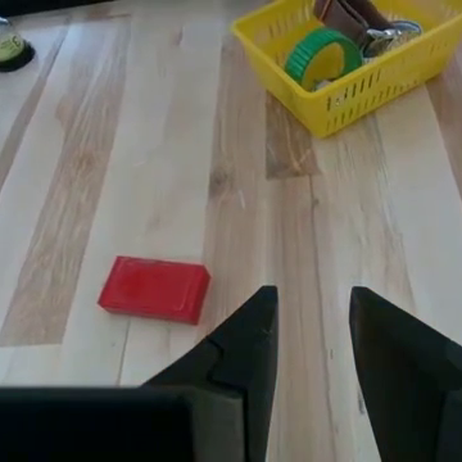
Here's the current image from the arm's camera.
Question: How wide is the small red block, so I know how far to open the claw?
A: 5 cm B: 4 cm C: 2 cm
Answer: B

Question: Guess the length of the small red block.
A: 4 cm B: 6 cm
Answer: B

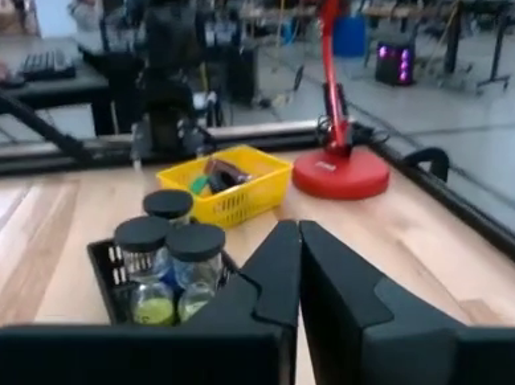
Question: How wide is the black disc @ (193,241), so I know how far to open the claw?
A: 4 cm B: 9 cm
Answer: A

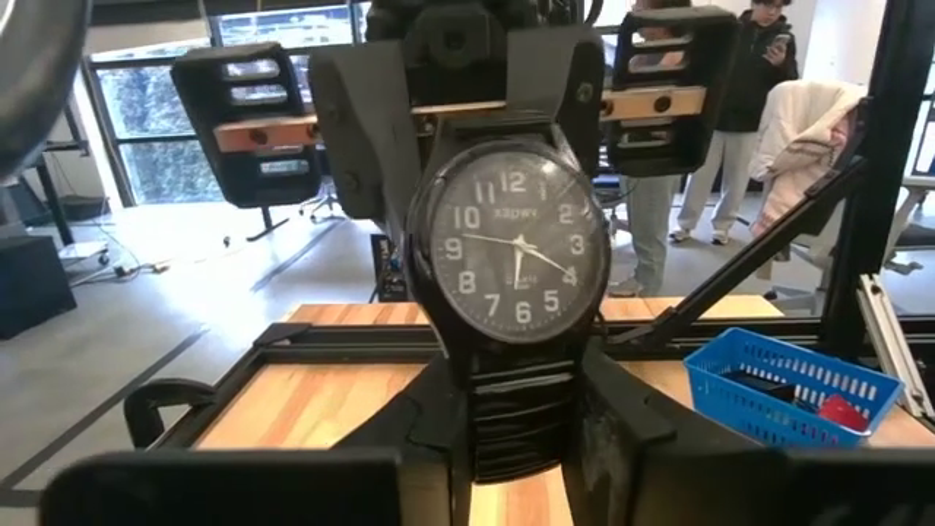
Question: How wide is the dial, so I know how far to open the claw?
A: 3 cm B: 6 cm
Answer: A

